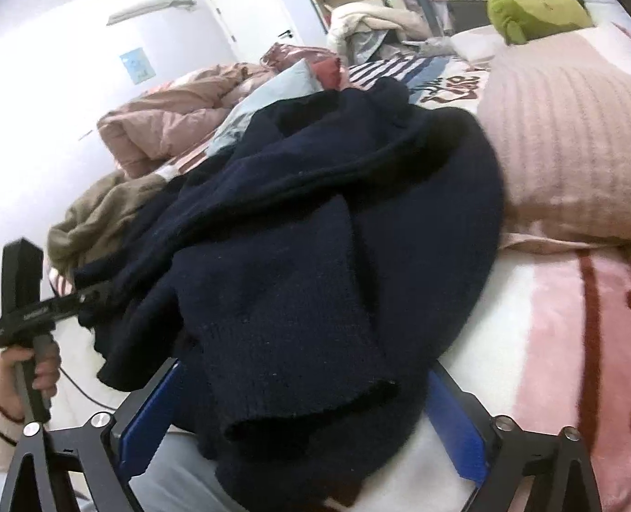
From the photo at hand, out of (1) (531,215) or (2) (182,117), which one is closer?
(1) (531,215)

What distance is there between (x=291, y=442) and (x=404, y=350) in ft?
0.18

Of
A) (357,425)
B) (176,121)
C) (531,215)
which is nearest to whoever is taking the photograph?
(357,425)

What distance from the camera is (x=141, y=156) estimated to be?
75.0 centimetres

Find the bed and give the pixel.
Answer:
[582,339]

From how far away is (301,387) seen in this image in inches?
3.54

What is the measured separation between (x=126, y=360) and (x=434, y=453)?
0.19m

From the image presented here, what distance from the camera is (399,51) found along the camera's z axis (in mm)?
1429

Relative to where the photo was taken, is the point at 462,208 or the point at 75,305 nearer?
the point at 462,208

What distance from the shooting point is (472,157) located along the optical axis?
0.15 m

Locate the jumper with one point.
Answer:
(306, 229)

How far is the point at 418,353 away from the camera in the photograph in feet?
0.33

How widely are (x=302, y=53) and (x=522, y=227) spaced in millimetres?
1141

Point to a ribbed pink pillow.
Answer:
(582,146)

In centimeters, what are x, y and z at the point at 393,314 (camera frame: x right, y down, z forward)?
(3.4, 2.5, 11.6)

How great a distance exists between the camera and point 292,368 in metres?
0.10

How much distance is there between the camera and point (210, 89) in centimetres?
90.8

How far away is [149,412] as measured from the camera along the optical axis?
0.07 meters

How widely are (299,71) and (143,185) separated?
0.38 metres

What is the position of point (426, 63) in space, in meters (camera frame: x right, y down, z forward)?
(0.381, -0.665, 0.742)
